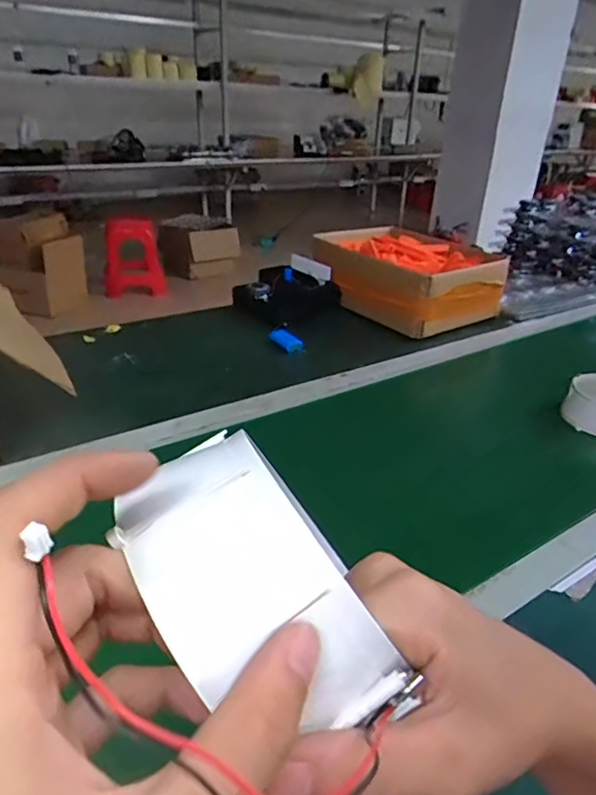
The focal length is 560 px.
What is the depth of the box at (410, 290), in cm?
123.6
